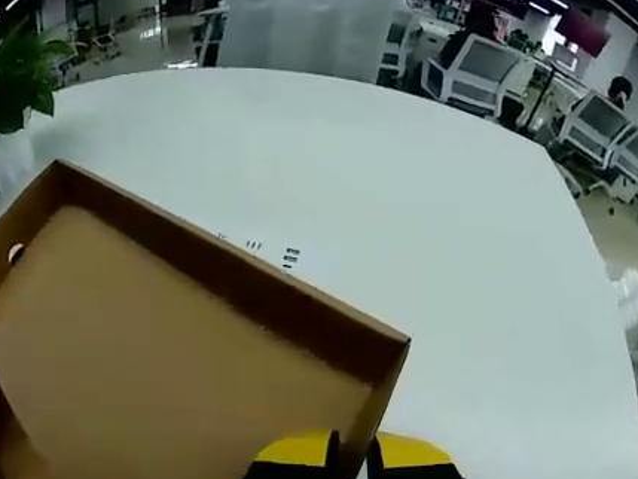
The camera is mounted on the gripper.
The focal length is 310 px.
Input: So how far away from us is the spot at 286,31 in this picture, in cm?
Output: The camera is 72.3 cm from the spot at 286,31.
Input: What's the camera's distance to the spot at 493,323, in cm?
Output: I'd say 28.1 cm.
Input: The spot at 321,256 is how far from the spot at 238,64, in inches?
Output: Looks like 29.7 in.
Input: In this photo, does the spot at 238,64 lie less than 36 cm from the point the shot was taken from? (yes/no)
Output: No.
